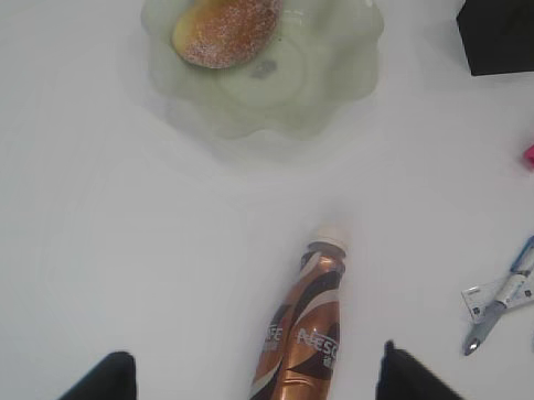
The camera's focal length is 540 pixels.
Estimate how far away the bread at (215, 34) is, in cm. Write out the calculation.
Physical span ≈ 9.2 cm
Edge pixels: (173, 34), (273, 34)
Span in the image = 273 - 173 = 100 px
Distance = focal length · physical span / span in the image = 540 · 9.2 / 100 = 49.7 cm
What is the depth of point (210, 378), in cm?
44.7
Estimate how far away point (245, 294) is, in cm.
46.9
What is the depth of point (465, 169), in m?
0.515
